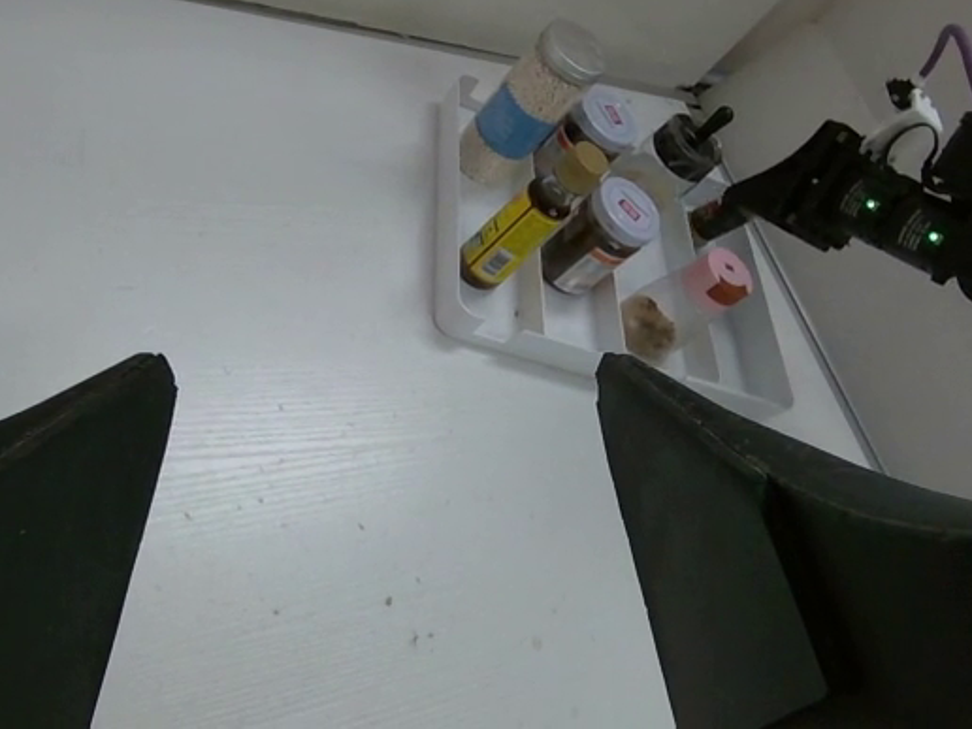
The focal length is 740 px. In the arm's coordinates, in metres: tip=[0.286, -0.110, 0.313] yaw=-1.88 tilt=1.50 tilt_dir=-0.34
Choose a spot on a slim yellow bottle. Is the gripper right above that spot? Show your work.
Slim yellow bottle: pixel (530, 219)
Going straight down, the gripper lands at: (133, 623)
Offset right in the image ~ 0.206 m
Offset up in the image ~ 0.273 m
Image right, in the arm's axes = (cos(yaw), sin(yaw)) = (cos(-1.88), sin(-1.88)) = (-0.304, -0.953)
Image up, in the arm's axes = (-sin(yaw), cos(yaw)) = (0.953, -0.304)
Move = offset right * image right + offset up * image up = 0.206 * (-0.304, -0.953) + 0.273 * (0.953, -0.304) = (0.198, -0.279) m
Target = tip + move = (0.286, -0.110) + (0.198, -0.279) = (0.484, -0.389) m
Distance to move = sqrt(0.198**2 + (-0.279)**2) = 0.342 m
Lined up (within 0.02 m)? 0.342 >= 0.02, so no
